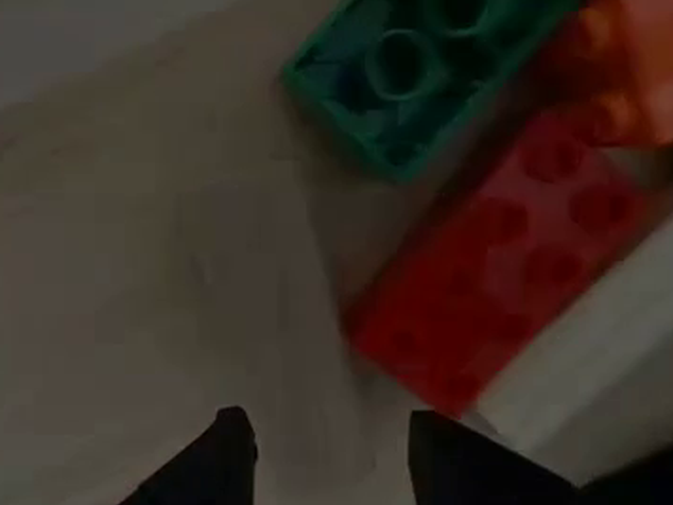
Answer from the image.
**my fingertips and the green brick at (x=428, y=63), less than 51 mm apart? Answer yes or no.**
No.

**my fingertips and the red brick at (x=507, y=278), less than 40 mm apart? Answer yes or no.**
No.

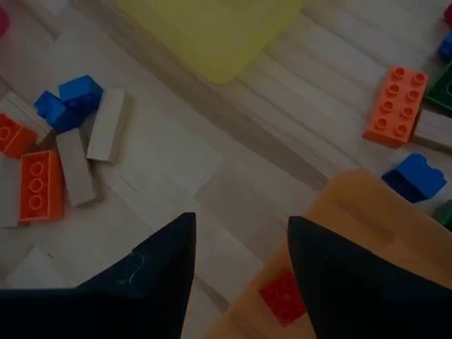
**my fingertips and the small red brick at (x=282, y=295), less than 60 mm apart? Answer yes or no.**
No.

